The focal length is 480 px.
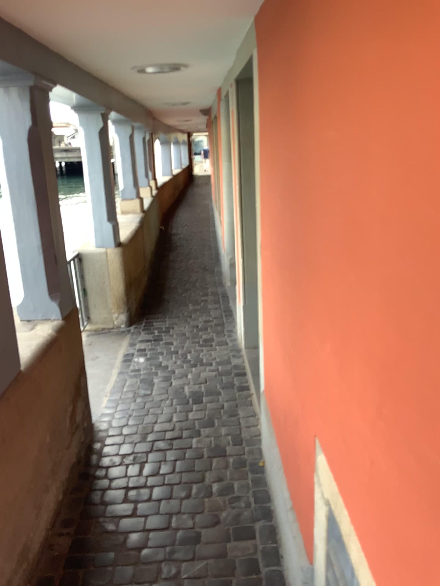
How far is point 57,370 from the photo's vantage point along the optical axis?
232 centimetres

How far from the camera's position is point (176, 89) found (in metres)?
3.73

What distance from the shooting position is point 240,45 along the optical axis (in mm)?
2412

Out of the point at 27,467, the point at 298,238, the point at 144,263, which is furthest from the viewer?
the point at 144,263

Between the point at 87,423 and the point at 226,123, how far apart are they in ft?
7.30

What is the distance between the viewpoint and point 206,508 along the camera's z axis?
215 cm

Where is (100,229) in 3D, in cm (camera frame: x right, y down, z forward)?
(-103, -50, 420)

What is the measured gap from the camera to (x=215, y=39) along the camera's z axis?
221 centimetres

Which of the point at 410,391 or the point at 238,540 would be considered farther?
the point at 238,540

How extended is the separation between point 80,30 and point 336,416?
1700mm

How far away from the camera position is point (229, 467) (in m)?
2.43

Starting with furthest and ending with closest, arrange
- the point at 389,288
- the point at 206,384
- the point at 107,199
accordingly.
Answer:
the point at 107,199, the point at 206,384, the point at 389,288

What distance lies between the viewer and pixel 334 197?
0.96 meters

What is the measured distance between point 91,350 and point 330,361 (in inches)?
128

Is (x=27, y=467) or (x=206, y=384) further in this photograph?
(x=206, y=384)

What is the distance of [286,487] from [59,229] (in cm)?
169

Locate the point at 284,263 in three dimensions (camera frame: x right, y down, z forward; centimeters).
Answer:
(21, -8, 158)

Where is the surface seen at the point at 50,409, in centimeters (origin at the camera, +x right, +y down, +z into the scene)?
(-76, 56, 218)

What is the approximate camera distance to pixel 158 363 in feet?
12.1

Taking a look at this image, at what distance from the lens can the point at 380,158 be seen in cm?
70

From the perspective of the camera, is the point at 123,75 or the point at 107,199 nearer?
the point at 123,75

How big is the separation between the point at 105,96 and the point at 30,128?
1.29m

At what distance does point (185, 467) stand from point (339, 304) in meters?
1.77
